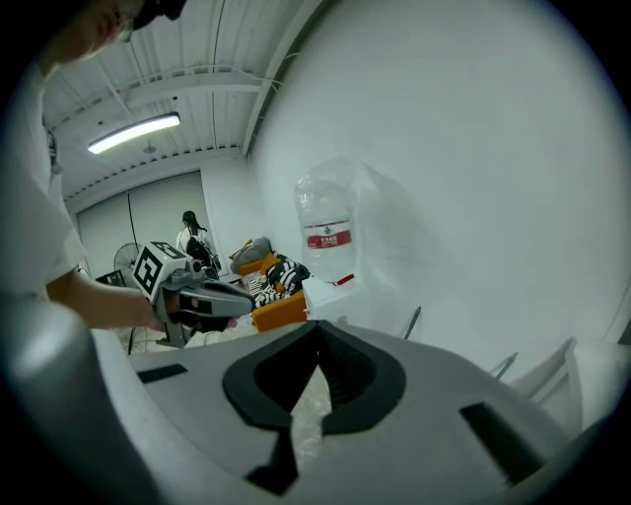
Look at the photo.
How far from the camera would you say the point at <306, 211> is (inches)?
26.4 in
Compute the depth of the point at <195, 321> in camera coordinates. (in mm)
184 mm
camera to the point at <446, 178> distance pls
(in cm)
39.6 cm
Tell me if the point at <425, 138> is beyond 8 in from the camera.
yes
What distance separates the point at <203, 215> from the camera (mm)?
2543 mm
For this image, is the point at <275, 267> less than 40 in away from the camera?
no
